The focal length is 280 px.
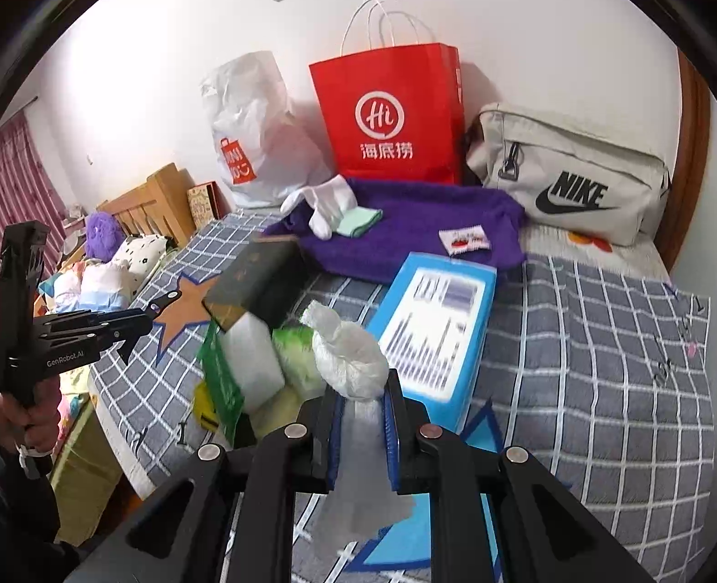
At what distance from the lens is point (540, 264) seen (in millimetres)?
302

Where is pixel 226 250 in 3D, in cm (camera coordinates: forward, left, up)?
(47.8, 24.4, 7.8)

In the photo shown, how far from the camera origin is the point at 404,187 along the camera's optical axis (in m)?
0.451

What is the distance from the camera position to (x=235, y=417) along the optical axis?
0.591 ft

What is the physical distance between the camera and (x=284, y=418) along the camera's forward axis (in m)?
0.207

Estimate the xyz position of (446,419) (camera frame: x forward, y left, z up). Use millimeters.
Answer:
(157, -55, -79)

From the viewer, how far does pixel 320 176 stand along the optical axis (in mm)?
524

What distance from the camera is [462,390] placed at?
0.554 ft

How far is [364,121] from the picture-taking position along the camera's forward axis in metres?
0.413

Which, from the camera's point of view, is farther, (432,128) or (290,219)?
(290,219)

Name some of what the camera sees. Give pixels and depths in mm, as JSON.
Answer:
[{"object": "dark green box", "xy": [254, 278], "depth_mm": 287}, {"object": "crumpled white plastic bag", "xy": [349, 354], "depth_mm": 101}, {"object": "white foam block", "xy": [249, 354], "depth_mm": 216}, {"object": "folded mint cloth", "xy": [357, 219], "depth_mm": 429}, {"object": "red paper bag", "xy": [389, 116], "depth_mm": 387}, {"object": "blue tissue pack", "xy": [435, 327], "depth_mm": 205}]

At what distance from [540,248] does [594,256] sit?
3.72 inches

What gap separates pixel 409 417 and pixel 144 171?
1454 mm

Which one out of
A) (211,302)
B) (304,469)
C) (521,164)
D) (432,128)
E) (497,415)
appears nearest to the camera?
(304,469)

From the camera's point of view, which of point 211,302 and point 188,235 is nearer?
point 211,302

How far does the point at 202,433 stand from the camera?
22.9 centimetres

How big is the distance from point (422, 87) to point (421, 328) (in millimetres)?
357

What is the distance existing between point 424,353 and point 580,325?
0.641ft
